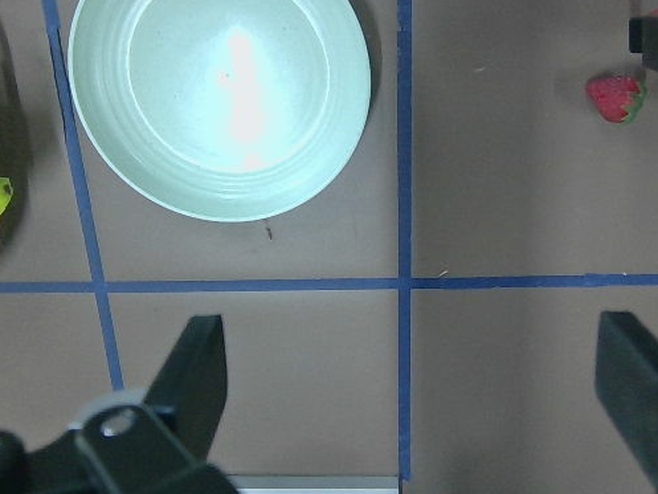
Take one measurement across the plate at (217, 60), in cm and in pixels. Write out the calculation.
True span: about 19.4 cm
Edge pixels: (69, 69), (368, 69)
Span in pixels = 368 - 69 = 299 px
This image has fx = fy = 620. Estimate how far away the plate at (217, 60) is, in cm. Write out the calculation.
Distance from the camera = focal length * true span / span in pixels = 620 * 19.4 / 299 = 40.2 cm
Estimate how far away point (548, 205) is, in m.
0.453
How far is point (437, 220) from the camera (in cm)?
45.9
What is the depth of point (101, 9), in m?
0.394
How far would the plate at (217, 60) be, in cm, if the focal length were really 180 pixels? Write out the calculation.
Distance from the camera = focal length * true span / span in pixels = 180 * 19.4 / 299 = 11.7 cm
